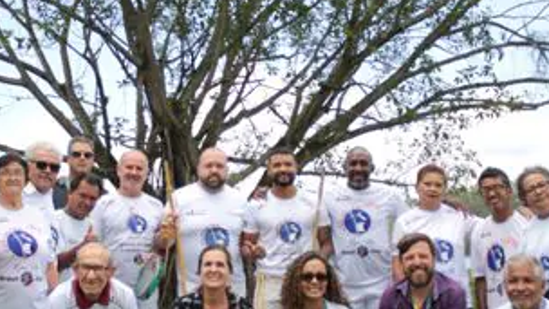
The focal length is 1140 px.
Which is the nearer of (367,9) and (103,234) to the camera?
(103,234)

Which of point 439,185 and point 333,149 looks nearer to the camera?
point 439,185

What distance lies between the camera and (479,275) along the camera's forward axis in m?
7.83

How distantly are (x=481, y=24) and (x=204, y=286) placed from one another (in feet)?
41.8

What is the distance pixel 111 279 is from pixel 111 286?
0.17 feet

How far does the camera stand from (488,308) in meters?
7.85

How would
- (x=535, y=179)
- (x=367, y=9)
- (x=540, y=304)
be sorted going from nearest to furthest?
(x=540, y=304), (x=535, y=179), (x=367, y=9)

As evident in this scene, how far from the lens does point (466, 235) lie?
26.0ft

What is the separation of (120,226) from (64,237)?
15.1 inches

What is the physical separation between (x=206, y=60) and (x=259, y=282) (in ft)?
31.4

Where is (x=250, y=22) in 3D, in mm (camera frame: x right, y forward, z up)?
(-343, 15927, 1833)

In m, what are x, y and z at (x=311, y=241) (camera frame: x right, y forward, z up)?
(0.25, 7.82, -0.59)

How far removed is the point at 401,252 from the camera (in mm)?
6880

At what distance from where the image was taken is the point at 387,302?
690cm

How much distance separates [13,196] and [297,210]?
2.24 metres

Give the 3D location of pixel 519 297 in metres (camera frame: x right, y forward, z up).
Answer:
(1.25, 5.92, -0.73)

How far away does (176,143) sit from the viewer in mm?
17340

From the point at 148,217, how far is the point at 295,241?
101 cm

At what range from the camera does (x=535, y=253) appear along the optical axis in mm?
7138

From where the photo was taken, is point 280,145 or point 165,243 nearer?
point 165,243

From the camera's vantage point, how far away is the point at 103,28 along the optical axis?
16957 millimetres

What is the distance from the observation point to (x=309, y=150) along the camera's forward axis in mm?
18579

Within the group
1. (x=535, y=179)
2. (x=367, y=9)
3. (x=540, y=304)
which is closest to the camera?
(x=540, y=304)
